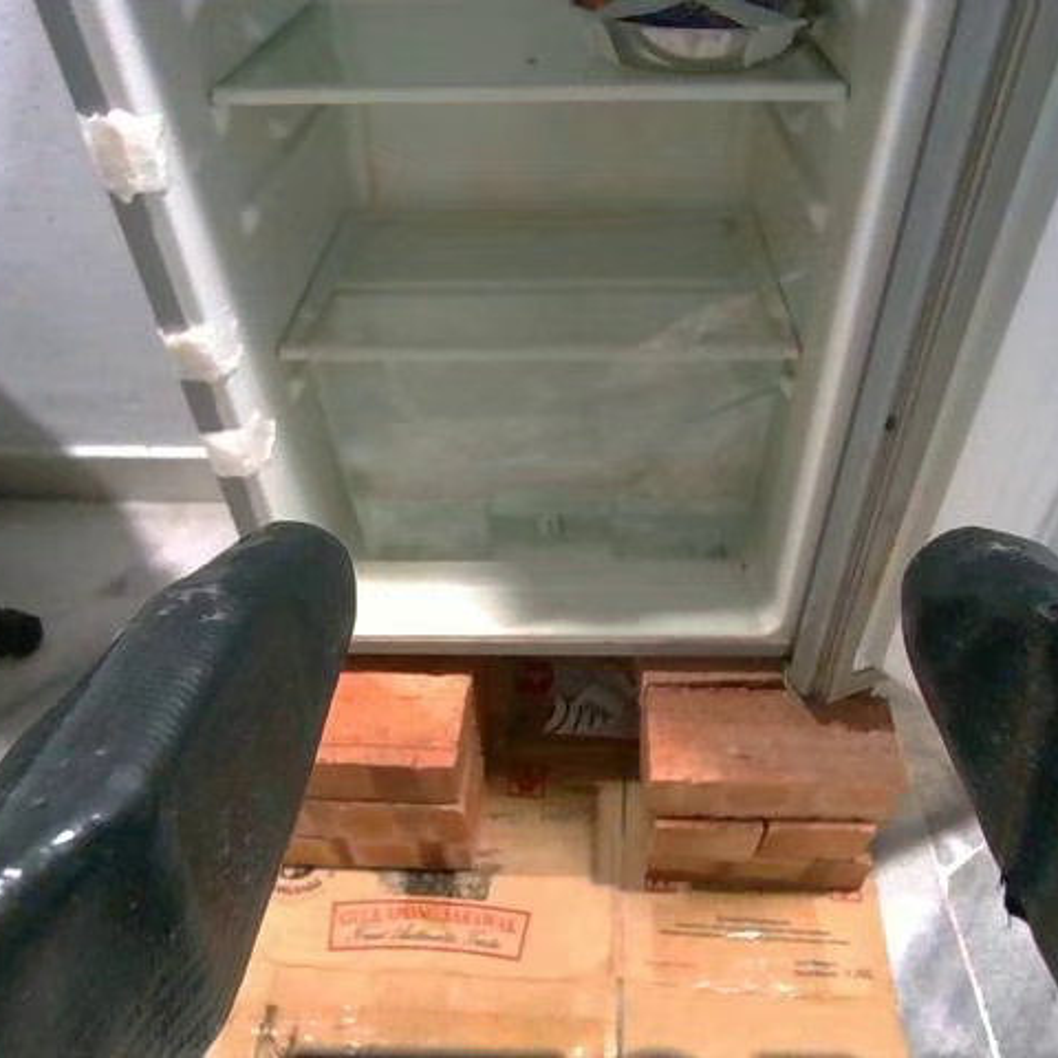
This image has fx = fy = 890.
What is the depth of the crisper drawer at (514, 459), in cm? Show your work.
Actual span ≈ 34.9 cm
Edges: (338, 459), (765, 459)
Span in pixels = 765 − 338 = 427 px
Depth = focal length × actual span ÷ span in pixels = 890 × 34.9 ÷ 427 = 72.7 cm
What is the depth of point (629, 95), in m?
0.514
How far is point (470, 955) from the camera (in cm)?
77.4
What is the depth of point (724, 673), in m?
0.758
